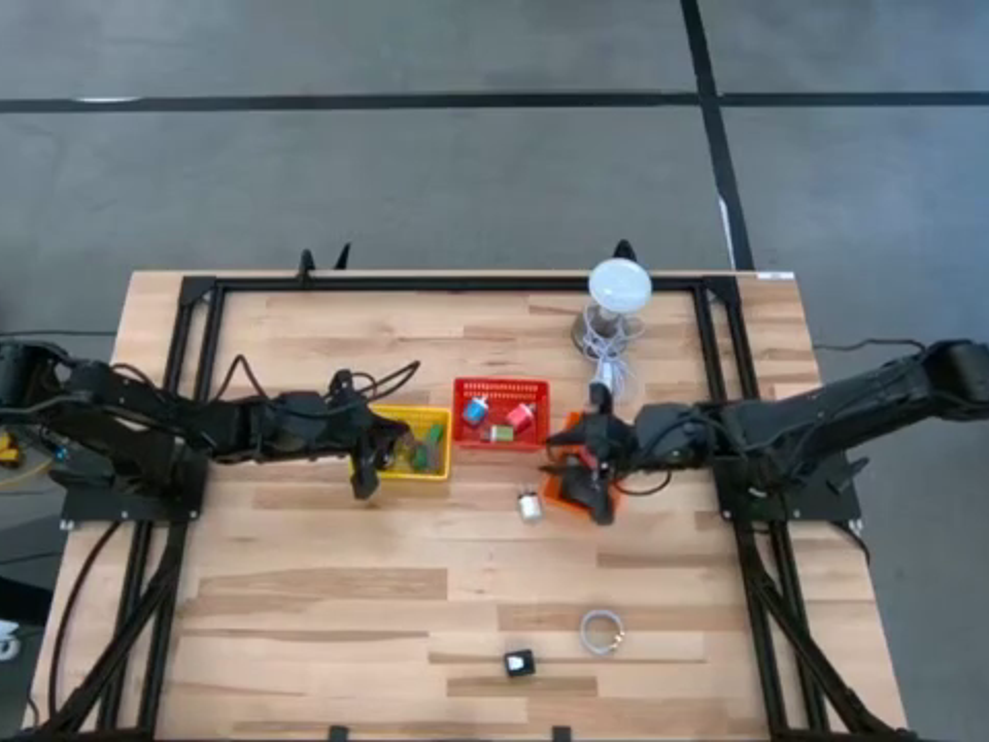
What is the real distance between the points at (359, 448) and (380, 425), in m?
0.06
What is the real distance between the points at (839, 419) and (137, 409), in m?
0.78
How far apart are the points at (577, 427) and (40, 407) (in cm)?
62.3
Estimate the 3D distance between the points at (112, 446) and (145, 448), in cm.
6.0
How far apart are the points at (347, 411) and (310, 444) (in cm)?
7.0
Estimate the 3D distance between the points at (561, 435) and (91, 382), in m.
0.57
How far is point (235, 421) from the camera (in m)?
0.83
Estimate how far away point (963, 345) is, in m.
0.72
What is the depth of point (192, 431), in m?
0.79
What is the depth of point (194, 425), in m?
0.79
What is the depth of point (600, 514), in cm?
79.7
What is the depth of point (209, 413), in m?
0.81
